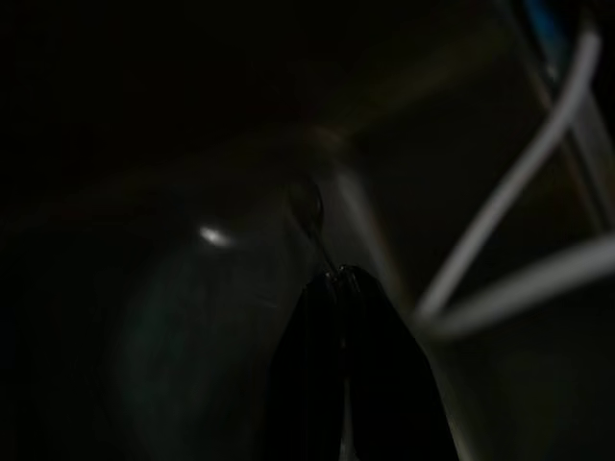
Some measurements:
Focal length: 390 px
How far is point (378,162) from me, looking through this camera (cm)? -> 37.4 cm
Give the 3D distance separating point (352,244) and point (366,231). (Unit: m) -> 0.021 m
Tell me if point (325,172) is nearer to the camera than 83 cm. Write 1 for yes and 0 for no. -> 1
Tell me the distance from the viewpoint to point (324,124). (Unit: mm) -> 345 mm
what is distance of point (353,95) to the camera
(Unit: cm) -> 30.8 cm
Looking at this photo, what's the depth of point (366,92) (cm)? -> 30.5 cm
